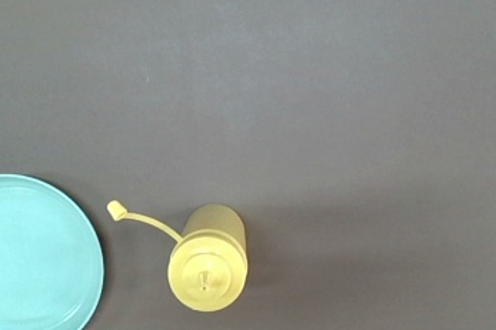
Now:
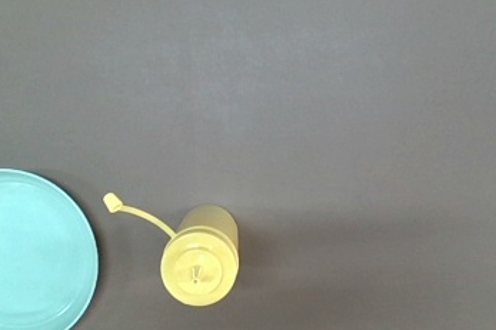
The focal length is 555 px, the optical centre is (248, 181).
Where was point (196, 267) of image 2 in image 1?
[204, 273]
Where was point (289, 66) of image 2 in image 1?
[292, 60]
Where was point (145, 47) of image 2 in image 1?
[143, 45]
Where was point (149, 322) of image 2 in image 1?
[157, 324]
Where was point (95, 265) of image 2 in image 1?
[100, 268]
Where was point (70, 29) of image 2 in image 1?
[67, 28]
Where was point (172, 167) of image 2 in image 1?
[175, 167]
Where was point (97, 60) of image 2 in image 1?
[95, 60]
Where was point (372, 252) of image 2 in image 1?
[381, 247]
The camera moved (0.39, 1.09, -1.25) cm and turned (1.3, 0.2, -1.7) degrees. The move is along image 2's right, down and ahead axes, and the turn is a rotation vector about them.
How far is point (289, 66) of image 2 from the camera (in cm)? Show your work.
In image 1: (292, 60)
Lens distortion: small
Corrected for the turn = (292, 60) rotated by (-1.3, -0.2, 1.7) degrees = (293, 74)
Parallax in y = 74 − 66 = 8 px, too small to triangulate
Depth by eye ≈ 58.8 cm
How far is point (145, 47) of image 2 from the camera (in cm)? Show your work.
In image 1: (143, 45)
Lens distortion: small
Corrected for the turn = (143, 45) rotated by (-1.3, -0.2, 1.7) degrees = (145, 55)
Parallax in y = 55 − 47 = 8 px, too small to triangulate
Depth by eye ≈ 58.8 cm
